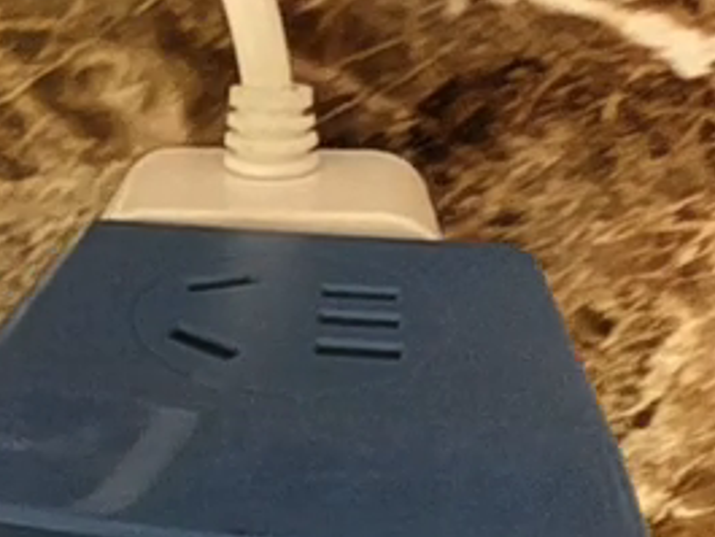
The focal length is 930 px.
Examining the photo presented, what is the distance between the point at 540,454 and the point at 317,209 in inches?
2.25

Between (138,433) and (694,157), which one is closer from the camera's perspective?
(138,433)

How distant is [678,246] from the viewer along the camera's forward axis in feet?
0.496

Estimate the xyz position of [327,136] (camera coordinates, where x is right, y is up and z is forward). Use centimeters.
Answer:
(-0.5, 2.0, 14.2)

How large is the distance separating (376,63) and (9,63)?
5.7 cm

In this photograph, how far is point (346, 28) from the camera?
0.445 feet

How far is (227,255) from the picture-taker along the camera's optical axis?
0.101m

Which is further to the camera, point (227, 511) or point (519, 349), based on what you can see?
point (519, 349)

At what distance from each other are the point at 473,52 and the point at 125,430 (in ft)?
0.293

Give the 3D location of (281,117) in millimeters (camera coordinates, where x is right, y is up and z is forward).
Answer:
(-10, 20, 124)

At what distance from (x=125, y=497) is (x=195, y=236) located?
4.7 cm

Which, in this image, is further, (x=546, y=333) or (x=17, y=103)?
(x=17, y=103)

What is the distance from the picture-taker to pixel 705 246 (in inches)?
5.96

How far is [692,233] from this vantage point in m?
0.150

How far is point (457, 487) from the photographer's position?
0.066 meters

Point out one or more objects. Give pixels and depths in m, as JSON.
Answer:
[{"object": "dark blue cube adapter", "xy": [273, 465], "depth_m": 0.067}]

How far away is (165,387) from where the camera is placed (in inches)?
2.99

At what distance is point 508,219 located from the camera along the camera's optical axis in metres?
0.148
